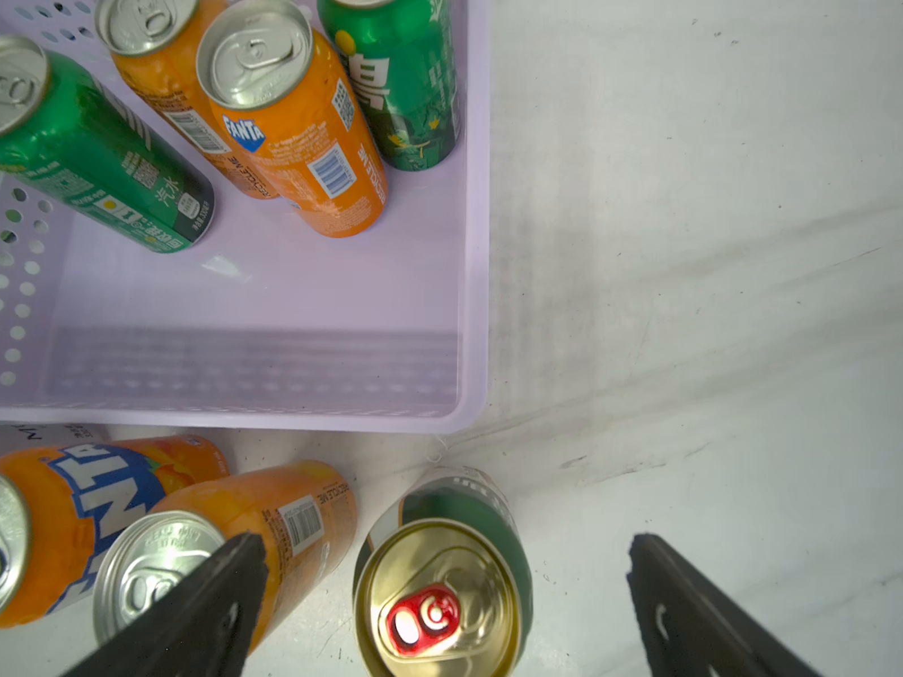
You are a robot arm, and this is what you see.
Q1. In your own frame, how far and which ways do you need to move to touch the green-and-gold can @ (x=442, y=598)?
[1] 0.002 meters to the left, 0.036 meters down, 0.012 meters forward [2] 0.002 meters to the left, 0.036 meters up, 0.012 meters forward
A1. [1]

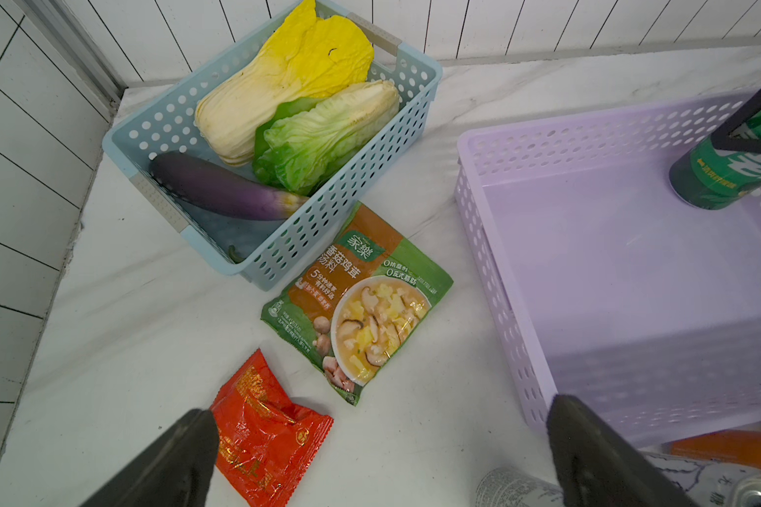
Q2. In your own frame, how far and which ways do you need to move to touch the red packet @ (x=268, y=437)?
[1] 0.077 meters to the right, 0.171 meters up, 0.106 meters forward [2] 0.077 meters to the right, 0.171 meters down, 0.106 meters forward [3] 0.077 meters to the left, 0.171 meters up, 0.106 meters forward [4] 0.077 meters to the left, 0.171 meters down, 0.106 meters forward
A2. [4]

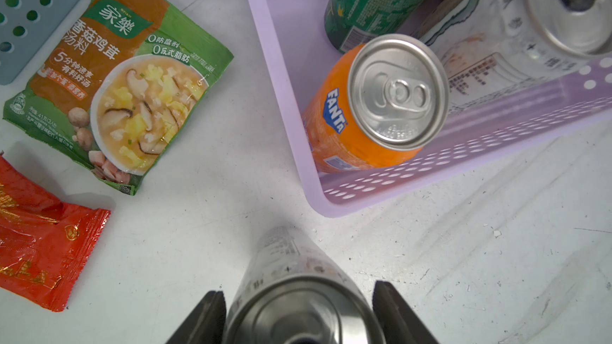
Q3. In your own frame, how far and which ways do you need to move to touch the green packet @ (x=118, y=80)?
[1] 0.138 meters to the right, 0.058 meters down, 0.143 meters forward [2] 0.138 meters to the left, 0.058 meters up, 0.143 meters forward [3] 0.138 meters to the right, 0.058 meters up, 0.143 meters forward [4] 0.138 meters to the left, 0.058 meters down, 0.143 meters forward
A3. [2]

